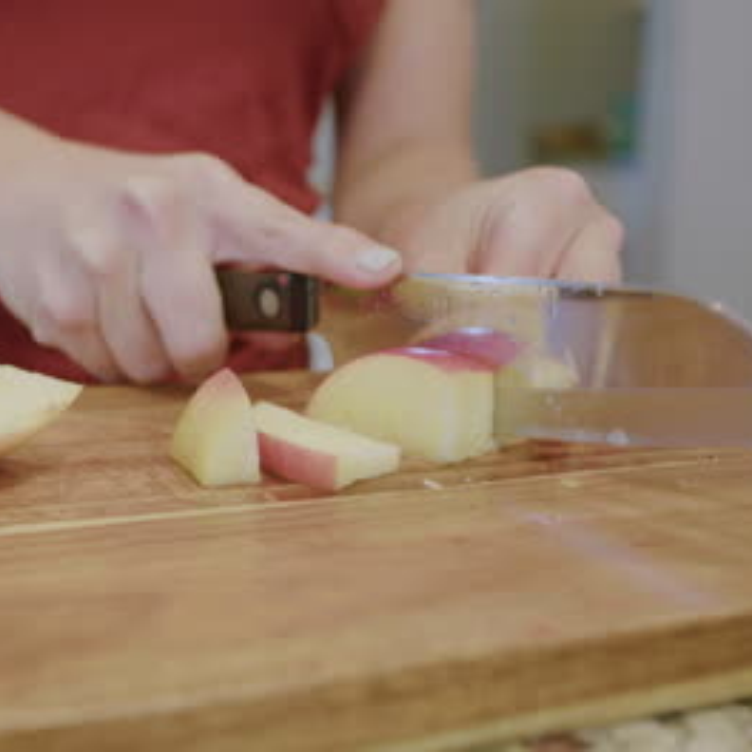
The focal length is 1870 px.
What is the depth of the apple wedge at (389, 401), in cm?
46.8
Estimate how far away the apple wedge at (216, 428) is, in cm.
44.5
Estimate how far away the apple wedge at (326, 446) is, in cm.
44.4
